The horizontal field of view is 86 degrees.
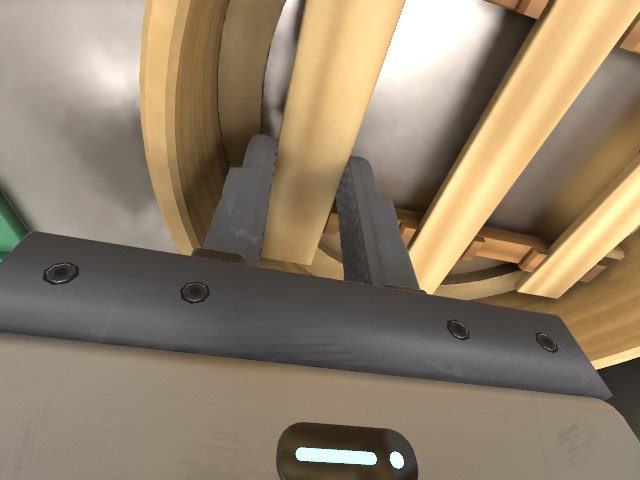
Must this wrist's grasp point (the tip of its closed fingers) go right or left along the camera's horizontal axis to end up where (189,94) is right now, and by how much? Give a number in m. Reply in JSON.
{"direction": "left", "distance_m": 0.035}

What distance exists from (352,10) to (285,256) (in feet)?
0.363

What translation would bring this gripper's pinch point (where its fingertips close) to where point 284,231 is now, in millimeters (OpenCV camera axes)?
(-12, 28, 17)

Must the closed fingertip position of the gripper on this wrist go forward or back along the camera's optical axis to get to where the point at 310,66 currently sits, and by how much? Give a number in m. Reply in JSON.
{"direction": "back", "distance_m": 0.032}

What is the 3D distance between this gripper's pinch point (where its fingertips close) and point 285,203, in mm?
20

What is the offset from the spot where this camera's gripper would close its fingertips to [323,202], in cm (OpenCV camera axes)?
(0.7, 1.5, 0.6)

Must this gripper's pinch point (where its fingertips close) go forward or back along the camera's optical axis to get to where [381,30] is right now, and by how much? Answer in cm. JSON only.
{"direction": "back", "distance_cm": 3.9}

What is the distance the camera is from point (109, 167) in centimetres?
18.1

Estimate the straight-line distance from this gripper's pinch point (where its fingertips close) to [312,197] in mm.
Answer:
14

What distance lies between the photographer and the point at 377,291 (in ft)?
0.231

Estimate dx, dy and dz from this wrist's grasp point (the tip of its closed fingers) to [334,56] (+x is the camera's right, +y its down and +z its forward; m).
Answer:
(0.010, -0.030, -0.034)

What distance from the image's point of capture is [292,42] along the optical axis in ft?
0.474

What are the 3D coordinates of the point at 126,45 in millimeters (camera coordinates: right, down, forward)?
(-81, -81, 144)

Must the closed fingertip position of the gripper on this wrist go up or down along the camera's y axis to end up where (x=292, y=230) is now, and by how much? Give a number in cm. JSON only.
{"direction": "down", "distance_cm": 2.7}

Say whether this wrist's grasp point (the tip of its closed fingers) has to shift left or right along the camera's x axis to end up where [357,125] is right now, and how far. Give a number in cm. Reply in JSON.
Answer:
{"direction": "right", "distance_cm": 2.0}

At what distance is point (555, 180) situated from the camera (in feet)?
0.629

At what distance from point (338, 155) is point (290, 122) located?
0.92 inches

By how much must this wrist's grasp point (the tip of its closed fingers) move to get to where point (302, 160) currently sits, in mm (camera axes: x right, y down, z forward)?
(-2, -1, -8)

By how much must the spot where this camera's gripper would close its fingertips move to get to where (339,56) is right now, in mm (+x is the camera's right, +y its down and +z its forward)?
(12, -30, -34)

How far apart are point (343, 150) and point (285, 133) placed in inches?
0.95
